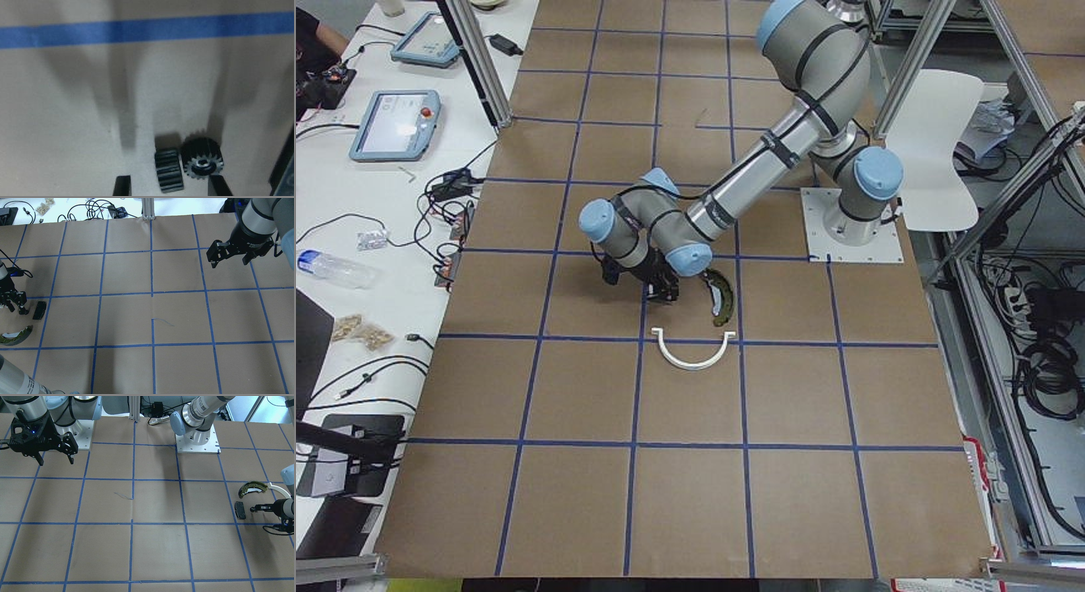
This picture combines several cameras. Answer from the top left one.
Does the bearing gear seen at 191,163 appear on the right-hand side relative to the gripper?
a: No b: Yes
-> b: Yes
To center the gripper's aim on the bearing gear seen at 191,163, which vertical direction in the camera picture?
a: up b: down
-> a: up
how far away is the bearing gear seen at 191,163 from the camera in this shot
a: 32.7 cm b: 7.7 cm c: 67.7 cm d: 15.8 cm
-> d: 15.8 cm
